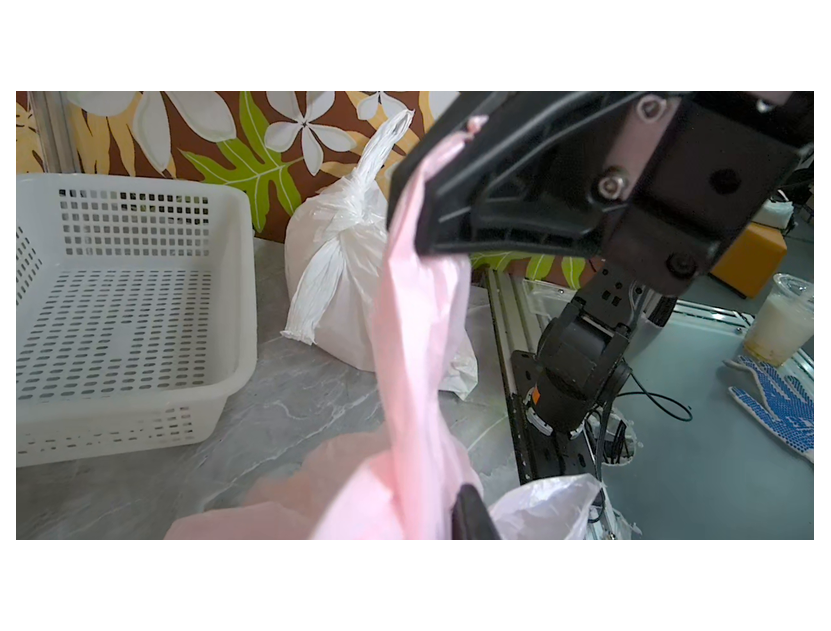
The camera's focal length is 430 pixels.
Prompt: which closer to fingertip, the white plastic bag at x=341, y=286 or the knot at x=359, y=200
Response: The white plastic bag

